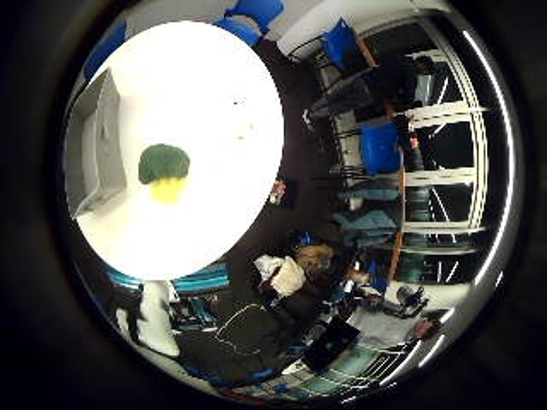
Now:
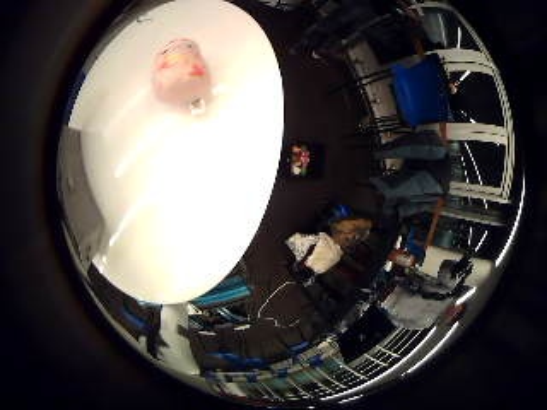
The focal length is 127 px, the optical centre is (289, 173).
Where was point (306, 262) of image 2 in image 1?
[271, 282]
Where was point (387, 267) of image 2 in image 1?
[347, 288]
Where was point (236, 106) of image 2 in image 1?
[257, 146]
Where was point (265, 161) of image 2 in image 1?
[266, 180]
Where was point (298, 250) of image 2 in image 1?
[264, 270]
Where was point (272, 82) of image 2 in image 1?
[278, 137]
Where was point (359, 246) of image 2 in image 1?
[321, 275]
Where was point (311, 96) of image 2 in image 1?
[295, 141]
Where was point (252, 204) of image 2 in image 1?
[253, 203]
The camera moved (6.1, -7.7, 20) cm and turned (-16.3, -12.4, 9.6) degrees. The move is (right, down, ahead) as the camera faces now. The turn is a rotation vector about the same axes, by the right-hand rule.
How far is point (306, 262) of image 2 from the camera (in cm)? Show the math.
Match in image 1: (271, 282)
Lens distortion: too large to triangulate
Estimated depth ≈ 88.8 cm
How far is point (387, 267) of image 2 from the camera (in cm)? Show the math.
Match in image 1: (347, 288)
Lens distortion: too large to triangulate
Estimated depth ≈ 62.0 cm
